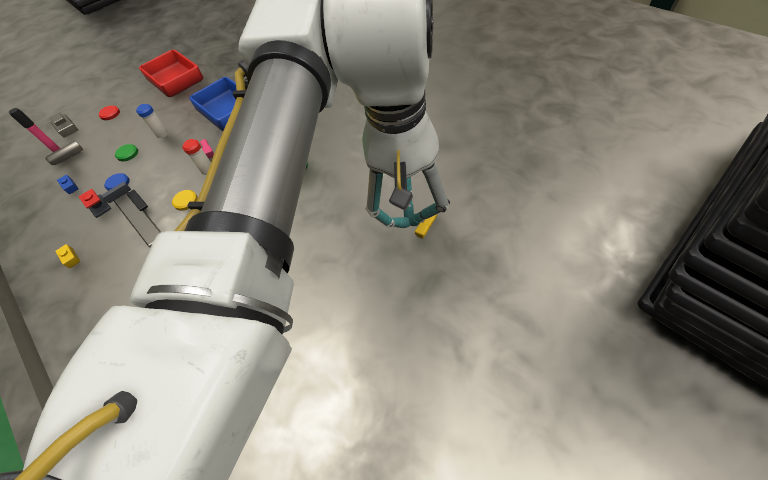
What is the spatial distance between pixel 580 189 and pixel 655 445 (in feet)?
1.238

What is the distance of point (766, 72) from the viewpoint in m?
0.737

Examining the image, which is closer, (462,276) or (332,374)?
(332,374)

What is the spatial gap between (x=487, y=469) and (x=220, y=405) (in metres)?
0.375

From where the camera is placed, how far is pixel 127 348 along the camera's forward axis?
0.148 metres

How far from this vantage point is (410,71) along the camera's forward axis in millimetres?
279

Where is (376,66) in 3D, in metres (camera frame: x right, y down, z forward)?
(-0.006, -0.131, 0.277)

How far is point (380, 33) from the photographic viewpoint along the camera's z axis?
0.257 metres

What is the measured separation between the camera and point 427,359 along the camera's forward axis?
0.483 meters

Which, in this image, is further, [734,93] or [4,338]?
[734,93]

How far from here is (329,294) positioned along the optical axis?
1.797 ft

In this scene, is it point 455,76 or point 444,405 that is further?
point 455,76

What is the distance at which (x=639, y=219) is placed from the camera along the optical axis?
0.573 meters

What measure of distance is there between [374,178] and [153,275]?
27.9 cm

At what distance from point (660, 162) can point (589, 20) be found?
484mm

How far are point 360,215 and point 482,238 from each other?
0.674ft

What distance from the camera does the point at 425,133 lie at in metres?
0.367

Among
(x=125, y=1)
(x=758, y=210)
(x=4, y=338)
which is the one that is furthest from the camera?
(x=125, y=1)

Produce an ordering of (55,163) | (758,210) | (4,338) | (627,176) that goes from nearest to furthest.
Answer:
1. (758,210)
2. (4,338)
3. (627,176)
4. (55,163)

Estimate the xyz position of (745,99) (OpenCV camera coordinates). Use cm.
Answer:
(69.2, -26.9, 70.0)

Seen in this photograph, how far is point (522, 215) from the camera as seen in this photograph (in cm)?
59.7

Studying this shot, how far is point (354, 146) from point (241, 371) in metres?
0.617

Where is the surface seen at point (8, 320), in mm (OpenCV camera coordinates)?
(-549, 118, 535)
